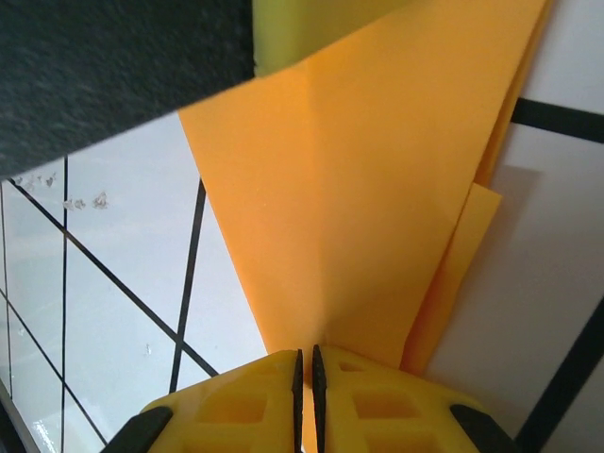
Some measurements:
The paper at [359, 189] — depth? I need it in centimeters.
7.8

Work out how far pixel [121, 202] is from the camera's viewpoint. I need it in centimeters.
14.8

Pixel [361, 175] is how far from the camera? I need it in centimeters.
7.7

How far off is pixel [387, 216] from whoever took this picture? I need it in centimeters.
7.6

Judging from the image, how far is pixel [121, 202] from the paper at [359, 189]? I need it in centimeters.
10.9

